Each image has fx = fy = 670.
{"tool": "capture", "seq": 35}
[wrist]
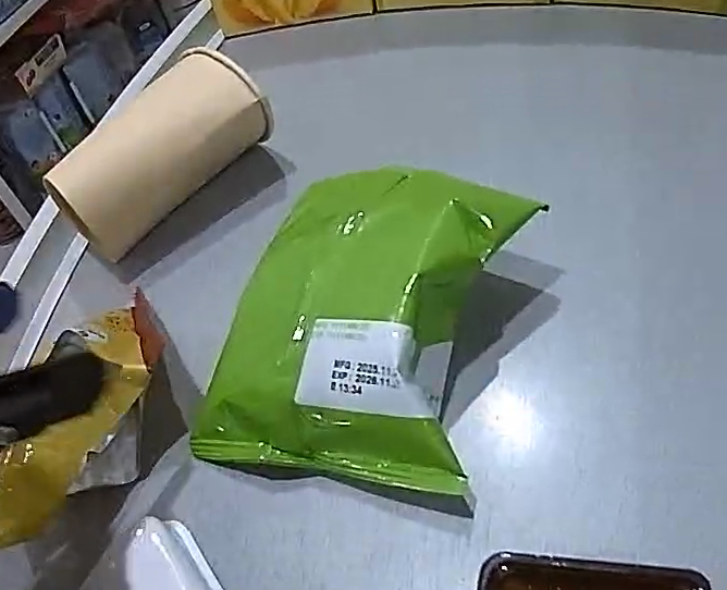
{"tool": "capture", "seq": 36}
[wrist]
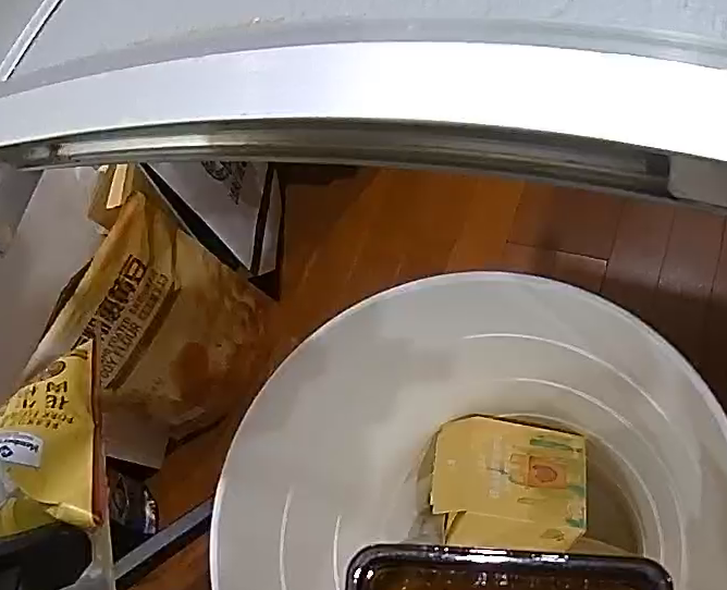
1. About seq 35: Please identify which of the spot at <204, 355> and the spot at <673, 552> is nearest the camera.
the spot at <673, 552>
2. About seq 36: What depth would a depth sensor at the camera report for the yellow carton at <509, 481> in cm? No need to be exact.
42 cm
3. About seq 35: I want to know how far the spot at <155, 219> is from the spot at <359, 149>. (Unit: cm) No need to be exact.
9 cm
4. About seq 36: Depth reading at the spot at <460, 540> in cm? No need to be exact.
42 cm
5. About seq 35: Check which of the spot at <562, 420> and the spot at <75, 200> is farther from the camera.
the spot at <75, 200>
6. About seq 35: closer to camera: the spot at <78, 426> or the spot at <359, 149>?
the spot at <78, 426>
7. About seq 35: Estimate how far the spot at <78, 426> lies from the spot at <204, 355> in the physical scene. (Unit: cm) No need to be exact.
6 cm
